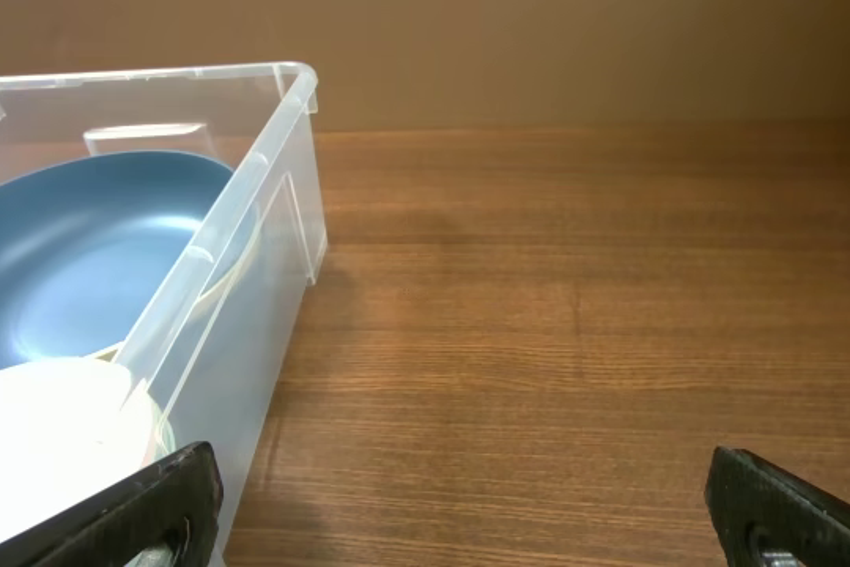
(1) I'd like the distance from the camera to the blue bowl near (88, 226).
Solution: roughly 0.367 meters
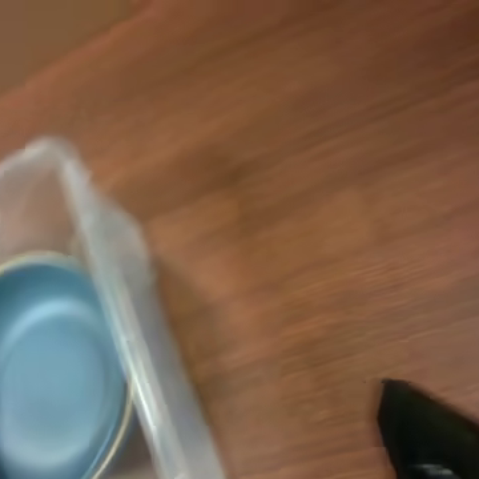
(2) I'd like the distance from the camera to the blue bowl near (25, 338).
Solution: roughly 0.387 meters
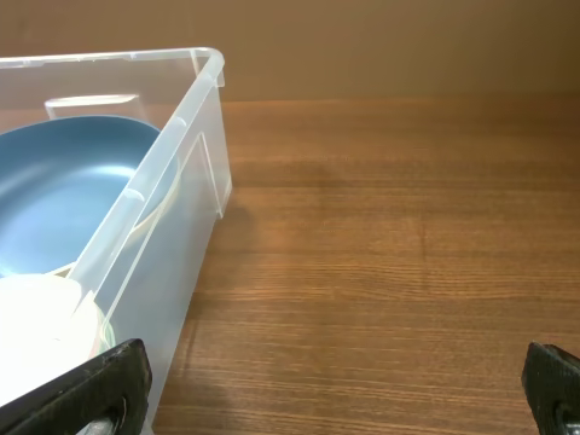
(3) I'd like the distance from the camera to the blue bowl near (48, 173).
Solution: roughly 0.366 meters
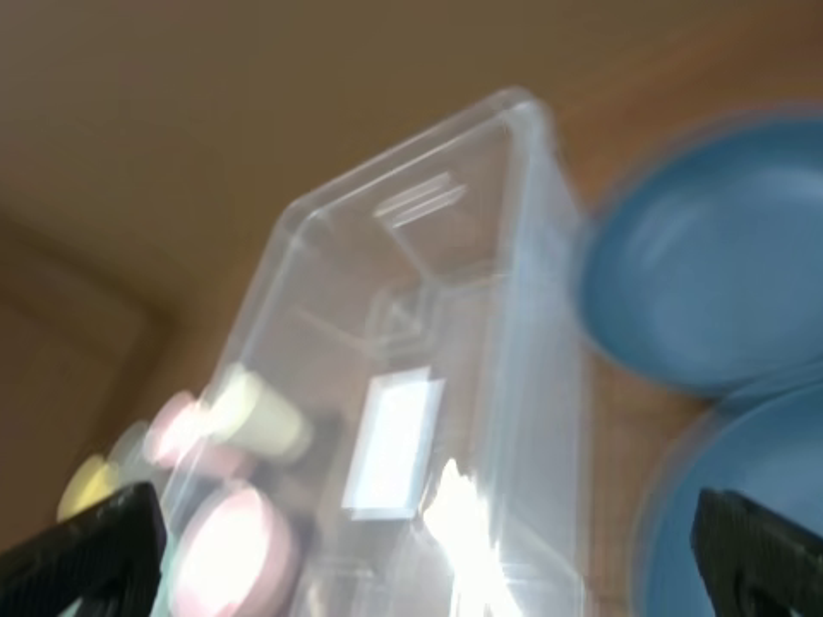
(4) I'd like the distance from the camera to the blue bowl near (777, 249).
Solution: roughly 0.358 meters
